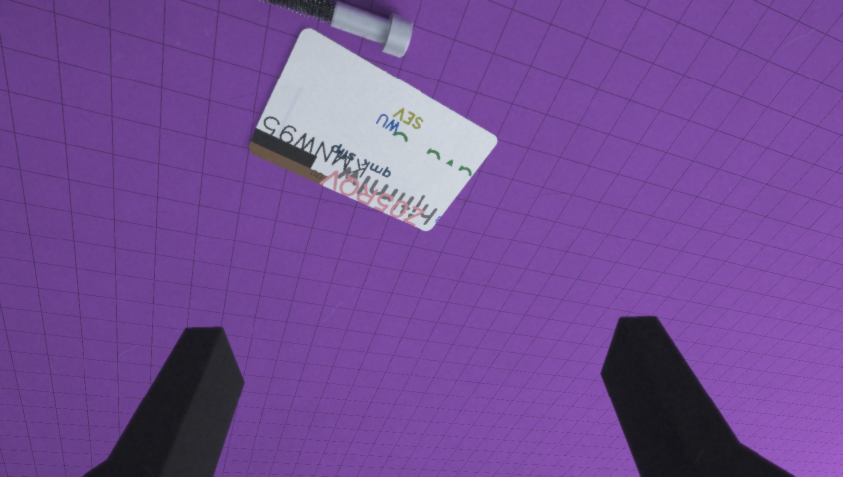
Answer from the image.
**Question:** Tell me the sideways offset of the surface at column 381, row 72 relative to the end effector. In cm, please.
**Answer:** 1.3 to the left

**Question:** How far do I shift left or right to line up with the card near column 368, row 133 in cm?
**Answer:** 1.9 to the left

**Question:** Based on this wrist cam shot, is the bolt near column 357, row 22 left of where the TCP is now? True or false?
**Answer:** true

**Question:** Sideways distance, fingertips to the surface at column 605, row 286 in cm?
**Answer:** 10.3 to the right

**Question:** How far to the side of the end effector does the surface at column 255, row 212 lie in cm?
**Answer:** 6.9 to the left

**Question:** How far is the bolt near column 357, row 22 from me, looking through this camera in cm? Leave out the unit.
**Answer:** 15.3

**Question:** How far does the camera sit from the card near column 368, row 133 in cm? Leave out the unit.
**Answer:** 18.7

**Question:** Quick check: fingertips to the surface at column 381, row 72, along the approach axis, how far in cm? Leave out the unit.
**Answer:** 10.8

